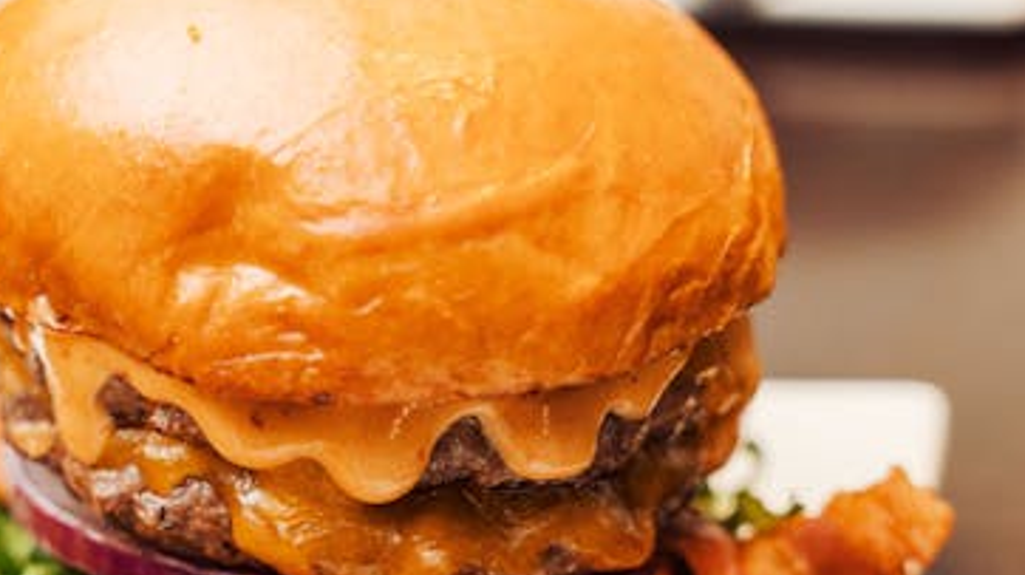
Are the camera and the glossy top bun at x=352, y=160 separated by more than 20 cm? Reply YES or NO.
YES
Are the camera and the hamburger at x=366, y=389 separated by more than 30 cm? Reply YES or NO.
YES
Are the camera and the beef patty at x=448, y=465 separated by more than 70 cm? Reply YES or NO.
NO
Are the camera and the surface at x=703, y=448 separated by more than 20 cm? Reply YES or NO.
YES
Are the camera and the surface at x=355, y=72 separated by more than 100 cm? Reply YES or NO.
NO
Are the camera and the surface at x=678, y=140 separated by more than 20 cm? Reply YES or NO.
YES
